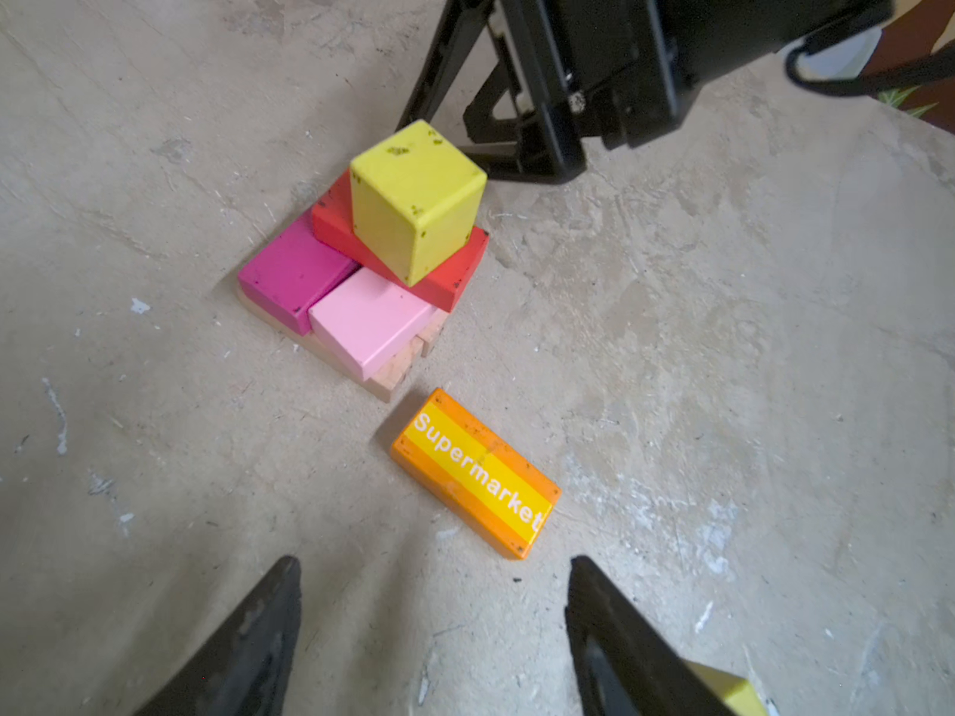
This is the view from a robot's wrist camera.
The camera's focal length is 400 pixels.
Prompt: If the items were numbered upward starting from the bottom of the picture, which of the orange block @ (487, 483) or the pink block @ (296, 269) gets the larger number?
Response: the pink block

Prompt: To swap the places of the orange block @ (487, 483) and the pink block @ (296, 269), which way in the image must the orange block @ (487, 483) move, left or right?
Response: left

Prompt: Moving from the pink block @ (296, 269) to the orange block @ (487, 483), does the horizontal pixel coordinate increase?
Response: yes

